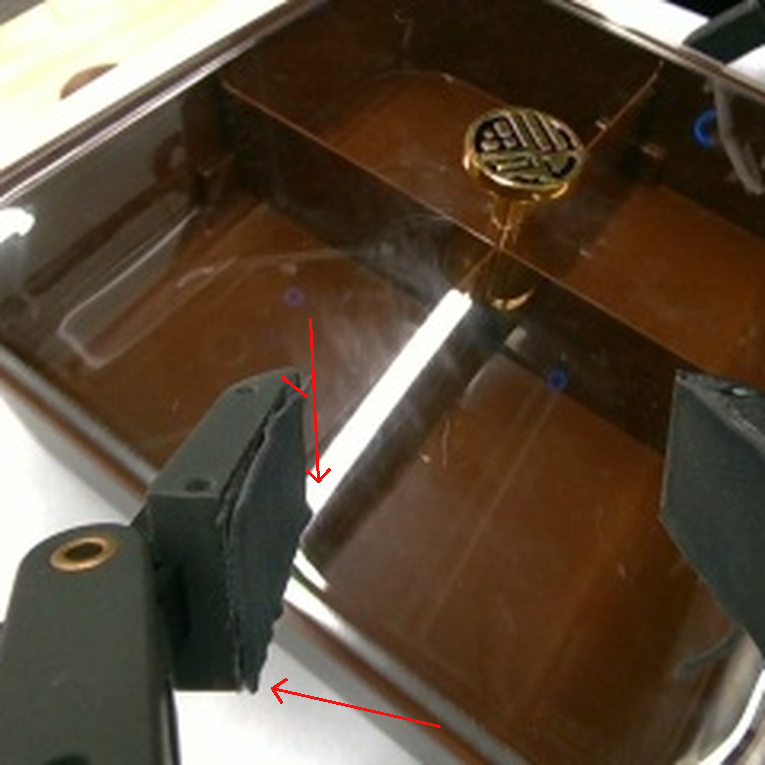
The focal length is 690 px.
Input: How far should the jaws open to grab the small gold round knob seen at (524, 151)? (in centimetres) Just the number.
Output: 3.4
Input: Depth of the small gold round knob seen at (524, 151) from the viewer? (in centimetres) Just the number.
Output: 18.9
